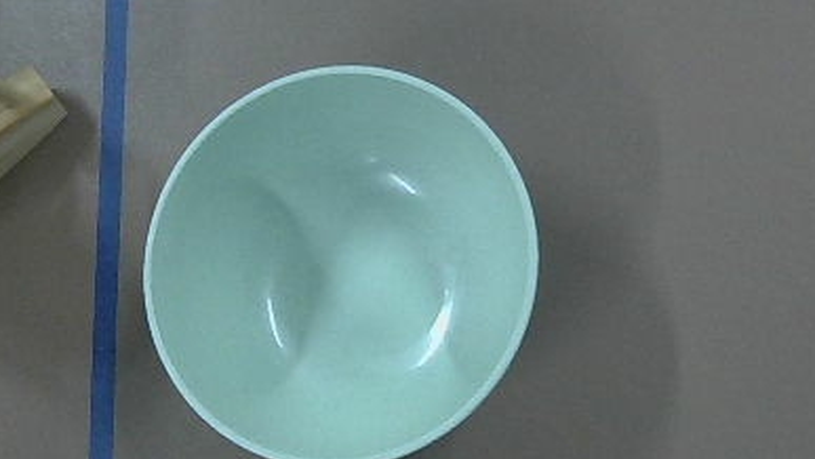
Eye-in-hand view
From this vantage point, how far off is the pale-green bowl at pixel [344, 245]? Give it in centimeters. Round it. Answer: Roughly 38 cm.
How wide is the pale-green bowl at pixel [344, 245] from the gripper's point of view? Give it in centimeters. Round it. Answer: About 13 cm.
